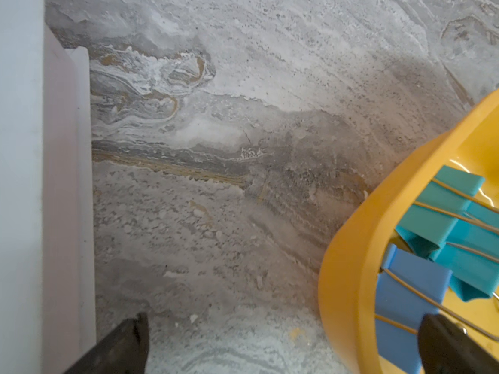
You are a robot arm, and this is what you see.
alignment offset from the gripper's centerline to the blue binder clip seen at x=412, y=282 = 6 cm right, 3 cm down
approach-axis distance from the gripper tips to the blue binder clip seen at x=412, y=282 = 4 cm
